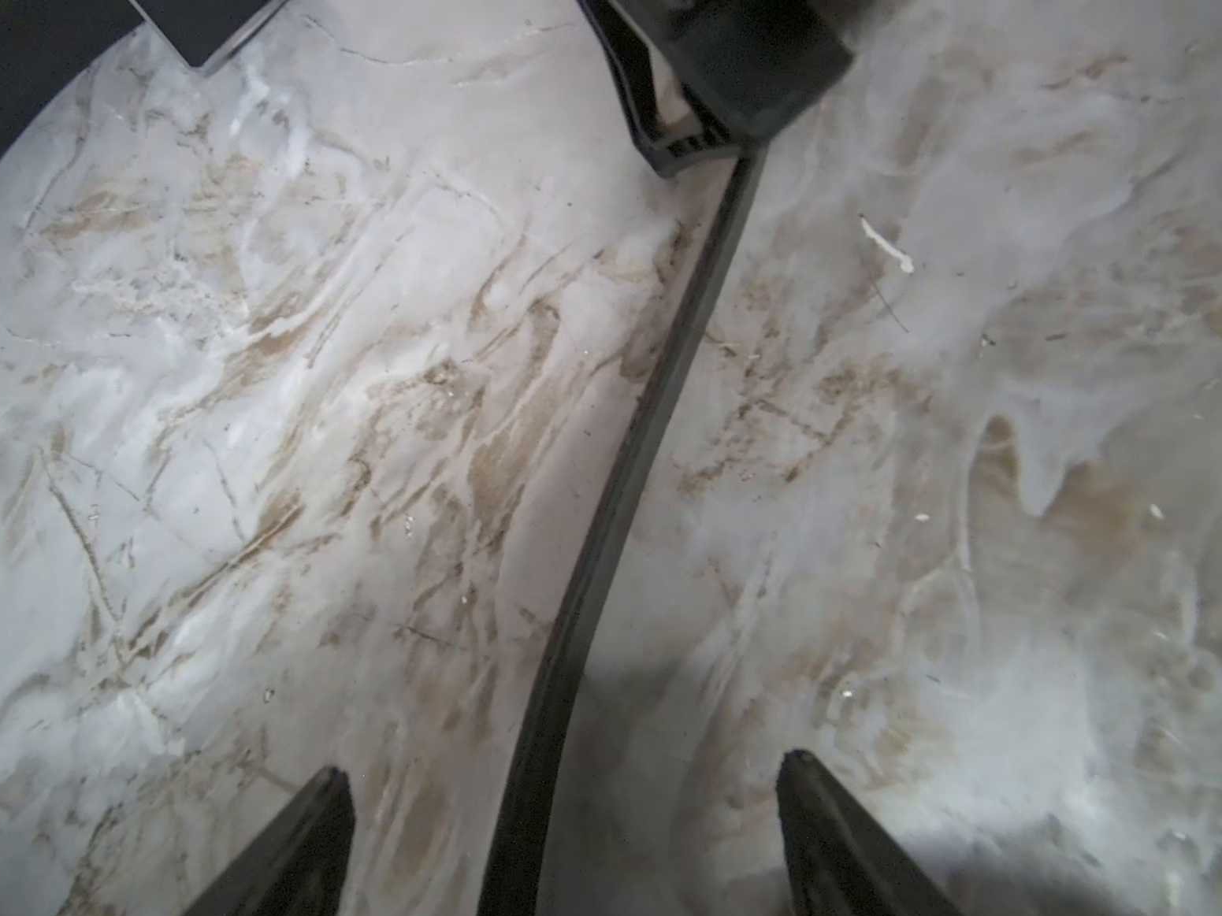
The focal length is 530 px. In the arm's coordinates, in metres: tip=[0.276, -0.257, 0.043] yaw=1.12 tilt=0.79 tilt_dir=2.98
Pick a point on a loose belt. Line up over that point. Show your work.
Loose belt: pixel (650, 426)
Spot straight below the gripper: (585, 758)
Error right in the picture ≈ 0.020 m
Error up in the picture ≈ 0.075 m
Picture right, in the arm's axes = (cos(yaw), sin(yaw)) = (cos(1.12), sin(1.12)) = (0.436, 0.900)
Picture up, in the arm's axes = (-sin(yaw), cos(yaw)) = (-0.900, 0.436)
Move = error right × picture right + error up × picture up = 0.020 × (0.436, 0.900) + 0.075 × (-0.900, 0.436) = (-0.059, 0.051) m
New position = tip + move = (0.276, -0.257) + (-0.059, 0.051) = (0.217, -0.206) m
Length of the move = √((-0.059)² + 0.051²) = 0.078 m
Lined up before moving (within 0.02 m)? 0.078 ≥ 0.02, so no
